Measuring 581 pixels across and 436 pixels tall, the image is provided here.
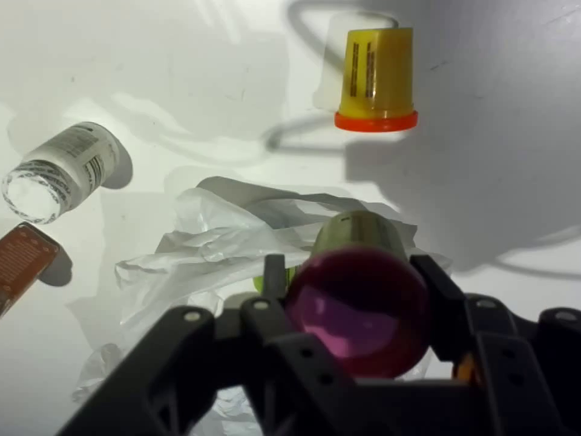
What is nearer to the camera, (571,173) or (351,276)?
(351,276)

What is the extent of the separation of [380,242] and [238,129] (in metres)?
0.196

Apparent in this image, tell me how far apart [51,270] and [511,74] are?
42.1 centimetres

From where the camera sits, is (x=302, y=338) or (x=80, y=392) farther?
(x=80, y=392)

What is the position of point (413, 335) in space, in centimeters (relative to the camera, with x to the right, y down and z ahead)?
(4.0, 3.8, 14.8)

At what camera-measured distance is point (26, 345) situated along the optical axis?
492mm

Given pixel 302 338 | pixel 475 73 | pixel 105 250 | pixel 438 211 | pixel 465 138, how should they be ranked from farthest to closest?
pixel 105 250 > pixel 438 211 > pixel 465 138 > pixel 475 73 > pixel 302 338

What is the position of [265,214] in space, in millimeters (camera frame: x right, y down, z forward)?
(-19, -3, 340)

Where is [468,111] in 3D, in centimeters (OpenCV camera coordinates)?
(11.8, -7.0, 30.1)

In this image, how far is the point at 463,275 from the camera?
37.2 centimetres

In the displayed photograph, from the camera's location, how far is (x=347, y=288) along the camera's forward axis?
0.149 meters

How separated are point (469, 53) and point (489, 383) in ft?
0.810

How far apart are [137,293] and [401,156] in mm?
206

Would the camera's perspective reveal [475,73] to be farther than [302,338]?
Yes

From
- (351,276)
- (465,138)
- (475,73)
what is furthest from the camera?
(465,138)

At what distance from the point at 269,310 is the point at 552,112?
10.37 inches

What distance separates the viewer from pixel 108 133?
1.097ft

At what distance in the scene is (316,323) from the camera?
0.498 ft

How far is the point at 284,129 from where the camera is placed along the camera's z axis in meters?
0.321

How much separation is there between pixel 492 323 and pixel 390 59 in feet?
0.588

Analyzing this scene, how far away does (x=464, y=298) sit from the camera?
13.3 centimetres

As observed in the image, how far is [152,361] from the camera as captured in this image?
9.8 centimetres

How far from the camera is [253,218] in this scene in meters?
0.290
